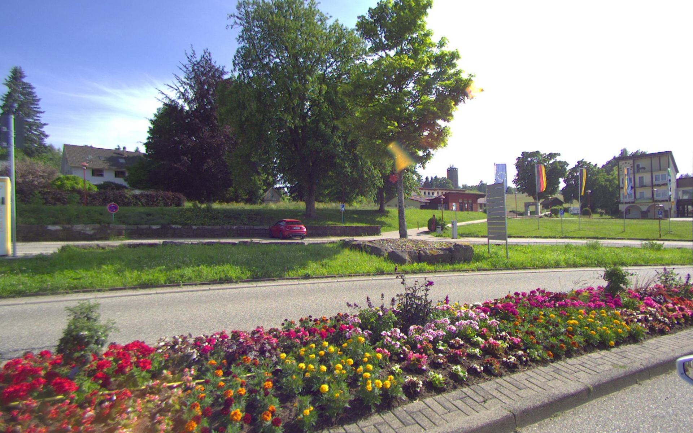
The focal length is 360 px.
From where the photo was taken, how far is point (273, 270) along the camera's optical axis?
9123mm

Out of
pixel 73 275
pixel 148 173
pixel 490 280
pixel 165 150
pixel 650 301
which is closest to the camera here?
pixel 650 301

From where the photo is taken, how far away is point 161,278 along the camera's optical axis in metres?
7.76

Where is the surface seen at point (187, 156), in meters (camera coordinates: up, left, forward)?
(9.03, 24.20, 53.17)

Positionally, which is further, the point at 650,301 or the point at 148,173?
the point at 148,173

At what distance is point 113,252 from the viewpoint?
953 centimetres

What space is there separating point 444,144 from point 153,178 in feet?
171

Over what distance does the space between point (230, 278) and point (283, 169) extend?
2644 cm

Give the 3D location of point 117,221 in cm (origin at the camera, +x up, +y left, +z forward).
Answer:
(-14, 1575, 2415)

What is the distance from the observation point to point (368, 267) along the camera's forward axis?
10.1 metres

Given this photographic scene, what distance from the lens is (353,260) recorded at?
10740 mm

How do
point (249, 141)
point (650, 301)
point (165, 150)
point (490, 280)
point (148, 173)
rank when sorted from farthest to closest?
point (148, 173)
point (165, 150)
point (249, 141)
point (490, 280)
point (650, 301)

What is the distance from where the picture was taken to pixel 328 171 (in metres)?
36.4

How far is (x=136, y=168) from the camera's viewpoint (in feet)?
186

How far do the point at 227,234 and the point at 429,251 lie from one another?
2064 centimetres

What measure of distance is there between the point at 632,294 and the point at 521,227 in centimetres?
3800

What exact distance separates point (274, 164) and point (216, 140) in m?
24.3

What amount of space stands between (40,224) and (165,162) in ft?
98.8

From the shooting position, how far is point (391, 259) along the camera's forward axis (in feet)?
36.3

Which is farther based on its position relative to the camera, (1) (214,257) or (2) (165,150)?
(2) (165,150)

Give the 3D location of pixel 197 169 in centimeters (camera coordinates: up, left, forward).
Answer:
(688, 2191, 5120)

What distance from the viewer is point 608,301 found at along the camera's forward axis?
16.7ft

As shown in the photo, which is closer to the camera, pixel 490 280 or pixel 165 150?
pixel 490 280
